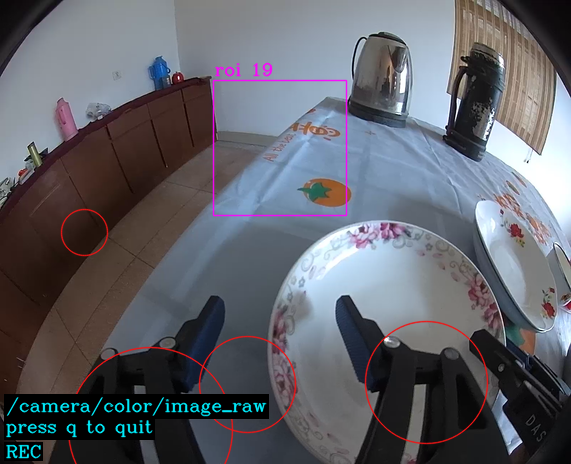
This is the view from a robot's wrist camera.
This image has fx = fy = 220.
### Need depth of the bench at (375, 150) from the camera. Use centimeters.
31.1

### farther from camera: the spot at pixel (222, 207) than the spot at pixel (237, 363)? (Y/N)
Y

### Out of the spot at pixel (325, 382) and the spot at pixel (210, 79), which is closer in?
spot at pixel (325, 382)

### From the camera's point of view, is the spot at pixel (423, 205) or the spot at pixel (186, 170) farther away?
spot at pixel (186, 170)

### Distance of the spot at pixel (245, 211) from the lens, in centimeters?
20.7

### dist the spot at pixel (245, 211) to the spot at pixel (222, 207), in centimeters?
2.5

